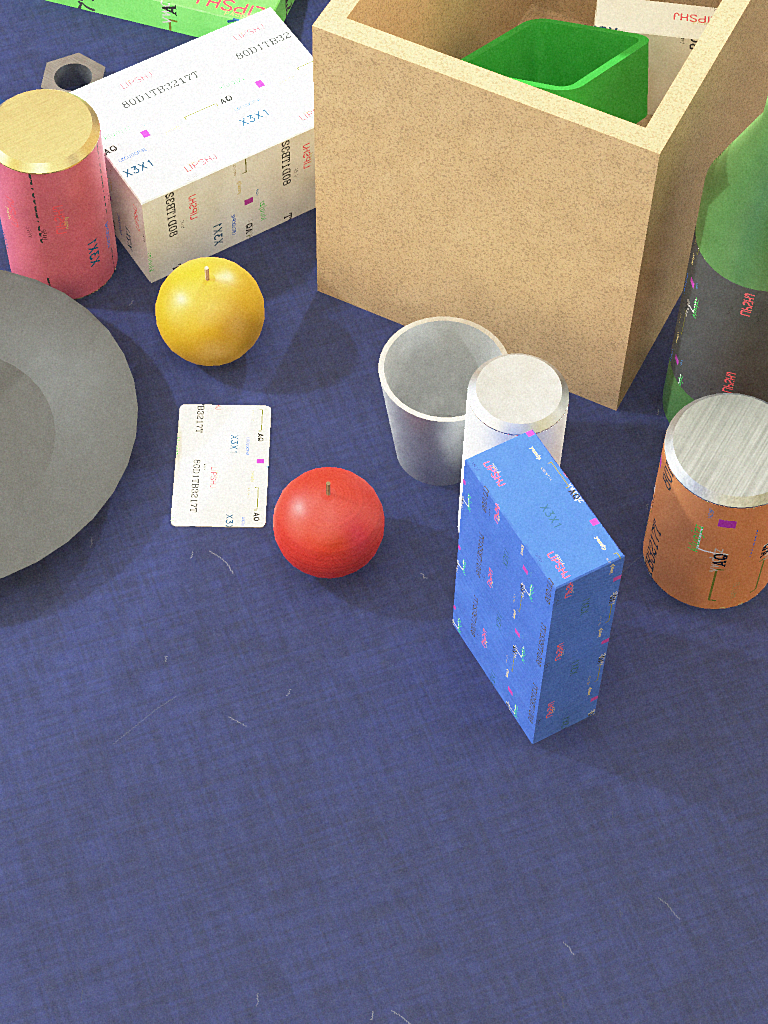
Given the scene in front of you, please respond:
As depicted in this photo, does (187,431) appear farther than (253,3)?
No

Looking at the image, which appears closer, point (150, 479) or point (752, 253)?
point (752, 253)

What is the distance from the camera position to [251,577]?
4.034 ft

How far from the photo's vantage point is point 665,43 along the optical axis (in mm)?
1374

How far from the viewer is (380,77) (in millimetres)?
1169

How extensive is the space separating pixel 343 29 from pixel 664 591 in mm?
355

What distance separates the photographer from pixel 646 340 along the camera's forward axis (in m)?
1.299

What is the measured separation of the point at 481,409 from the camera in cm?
113.1

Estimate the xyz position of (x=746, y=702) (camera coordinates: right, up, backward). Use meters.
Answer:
(0.197, -0.103, -1.189)

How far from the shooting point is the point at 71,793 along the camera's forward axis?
3.785ft

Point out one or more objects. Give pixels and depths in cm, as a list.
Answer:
- card (221,466): 127.1 cm
- box (534,585): 106.6 cm

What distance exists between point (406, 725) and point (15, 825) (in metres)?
0.213

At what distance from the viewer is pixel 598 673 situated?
1.144 metres

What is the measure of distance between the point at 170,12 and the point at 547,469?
53.5cm

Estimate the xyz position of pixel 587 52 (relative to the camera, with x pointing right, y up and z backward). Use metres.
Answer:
(0.127, 0.287, -1.366)

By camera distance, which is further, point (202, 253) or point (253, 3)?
point (253, 3)

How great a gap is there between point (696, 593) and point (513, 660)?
126 mm

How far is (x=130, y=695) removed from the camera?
1.187 meters
